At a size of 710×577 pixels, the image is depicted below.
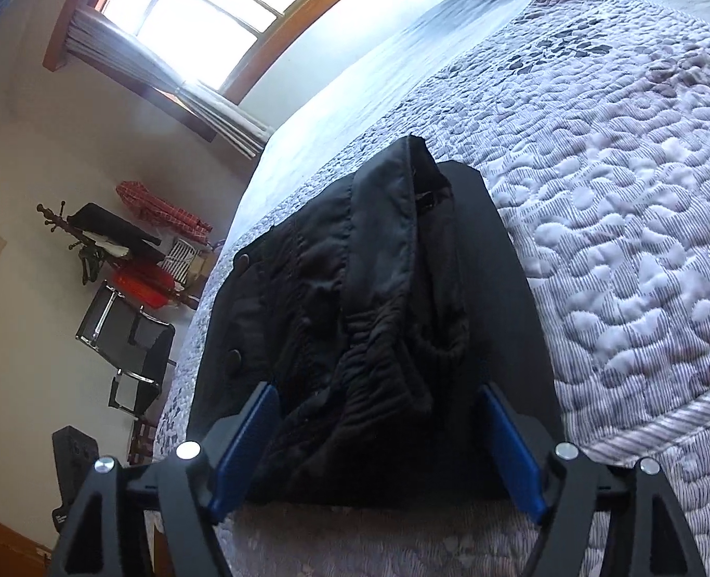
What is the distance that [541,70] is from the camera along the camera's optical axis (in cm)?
26.4

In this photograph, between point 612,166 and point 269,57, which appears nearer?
point 612,166

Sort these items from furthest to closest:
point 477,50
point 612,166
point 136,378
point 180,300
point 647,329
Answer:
point 180,300 > point 136,378 > point 477,50 > point 612,166 > point 647,329

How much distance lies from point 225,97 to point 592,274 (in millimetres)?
2400

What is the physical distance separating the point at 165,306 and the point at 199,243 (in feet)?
2.10

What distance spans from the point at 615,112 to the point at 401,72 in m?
0.68

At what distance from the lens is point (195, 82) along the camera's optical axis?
164.3 cm

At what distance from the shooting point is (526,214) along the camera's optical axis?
0.628ft

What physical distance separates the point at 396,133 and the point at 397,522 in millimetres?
506

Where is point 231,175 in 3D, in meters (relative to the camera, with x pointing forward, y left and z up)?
(2.315, 0.996, 0.906)

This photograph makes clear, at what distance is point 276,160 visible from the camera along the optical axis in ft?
3.74

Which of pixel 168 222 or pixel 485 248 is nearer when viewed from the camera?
pixel 485 248

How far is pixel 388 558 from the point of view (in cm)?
14.8

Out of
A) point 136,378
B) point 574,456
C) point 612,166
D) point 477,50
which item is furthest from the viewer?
point 136,378

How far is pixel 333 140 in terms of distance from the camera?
0.76 m

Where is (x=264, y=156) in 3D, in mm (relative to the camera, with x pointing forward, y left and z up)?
(1349, 422, 610)

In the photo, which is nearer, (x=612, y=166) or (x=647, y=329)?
(x=647, y=329)

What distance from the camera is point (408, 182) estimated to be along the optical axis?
0.16 m

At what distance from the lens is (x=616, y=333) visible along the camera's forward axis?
4.67 inches

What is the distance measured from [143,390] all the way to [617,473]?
2.10 m

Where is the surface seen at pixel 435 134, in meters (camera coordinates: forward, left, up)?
(0.367, -0.100, 0.199)

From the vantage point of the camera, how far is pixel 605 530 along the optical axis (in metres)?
0.08

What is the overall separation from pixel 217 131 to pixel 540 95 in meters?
2.18
